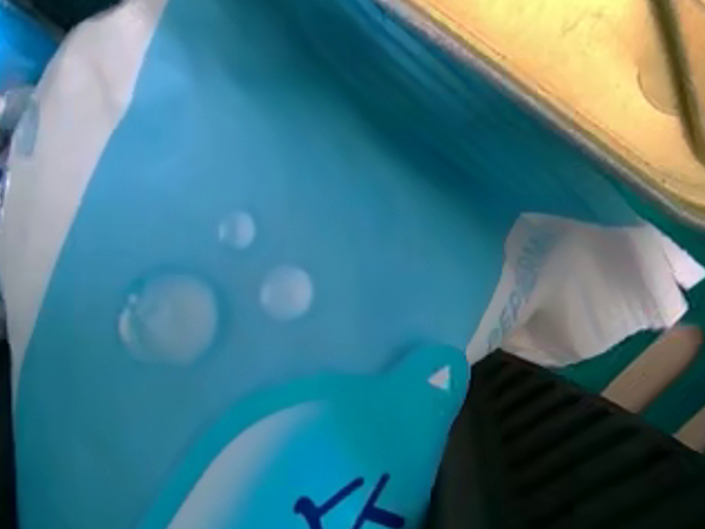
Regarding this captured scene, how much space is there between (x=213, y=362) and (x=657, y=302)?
68 millimetres

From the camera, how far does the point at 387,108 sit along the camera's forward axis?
94 mm

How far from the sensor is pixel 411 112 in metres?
0.095

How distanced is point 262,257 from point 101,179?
0.056ft

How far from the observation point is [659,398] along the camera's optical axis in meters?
0.160

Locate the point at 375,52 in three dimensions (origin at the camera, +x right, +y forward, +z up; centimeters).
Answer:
(0.2, 9.1, 2.2)

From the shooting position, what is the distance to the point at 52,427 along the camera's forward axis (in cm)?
8.3

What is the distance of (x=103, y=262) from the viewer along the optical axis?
0.267ft

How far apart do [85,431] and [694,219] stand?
0.064 m

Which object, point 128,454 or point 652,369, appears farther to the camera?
point 652,369

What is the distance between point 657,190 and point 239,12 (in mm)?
44

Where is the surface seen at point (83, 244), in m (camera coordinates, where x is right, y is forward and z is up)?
(-0.026, 0.081, 0.002)

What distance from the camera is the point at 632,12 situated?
83 millimetres

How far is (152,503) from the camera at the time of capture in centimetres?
8.2

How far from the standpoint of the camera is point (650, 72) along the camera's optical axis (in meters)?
0.085

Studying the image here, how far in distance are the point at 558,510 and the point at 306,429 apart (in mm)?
26

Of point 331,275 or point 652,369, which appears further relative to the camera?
point 652,369

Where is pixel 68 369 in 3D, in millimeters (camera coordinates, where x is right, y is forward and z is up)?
(-28, 82, -10)

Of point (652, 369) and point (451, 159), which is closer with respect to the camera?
point (451, 159)

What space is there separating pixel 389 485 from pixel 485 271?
25 millimetres

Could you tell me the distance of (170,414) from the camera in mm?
83
